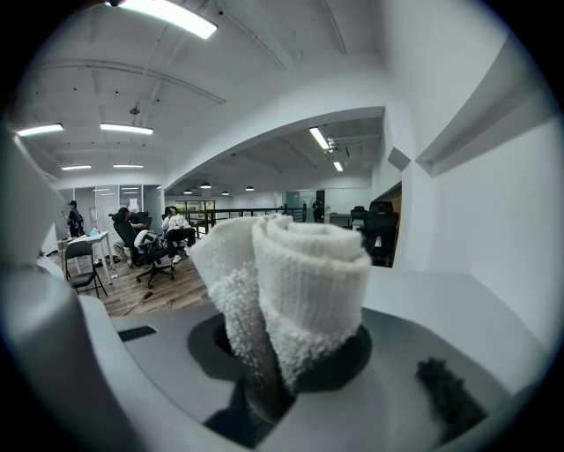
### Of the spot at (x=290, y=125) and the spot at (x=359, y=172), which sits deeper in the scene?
the spot at (x=359, y=172)

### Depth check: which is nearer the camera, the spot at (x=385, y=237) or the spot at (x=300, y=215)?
the spot at (x=385, y=237)

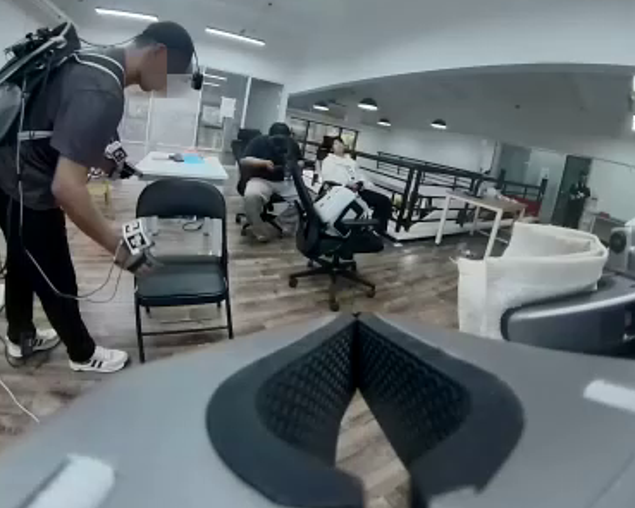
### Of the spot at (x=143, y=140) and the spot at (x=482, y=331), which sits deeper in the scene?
the spot at (x=143, y=140)

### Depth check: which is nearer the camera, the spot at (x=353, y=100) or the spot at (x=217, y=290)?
the spot at (x=217, y=290)

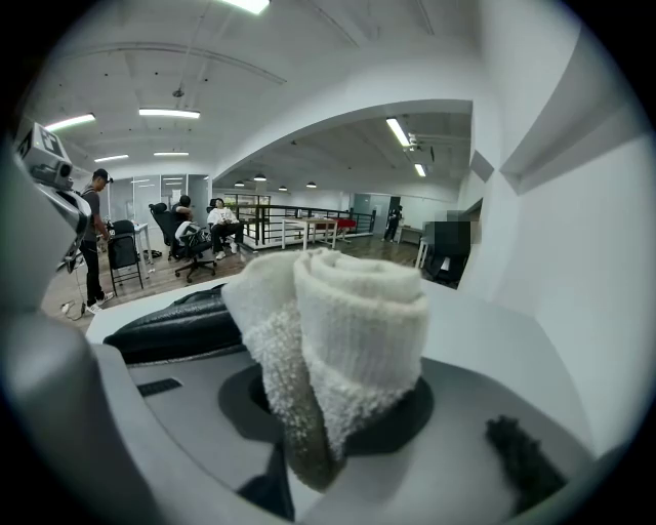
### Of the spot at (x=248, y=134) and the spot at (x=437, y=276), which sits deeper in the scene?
the spot at (x=248, y=134)

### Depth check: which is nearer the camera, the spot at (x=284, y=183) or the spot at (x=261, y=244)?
the spot at (x=261, y=244)

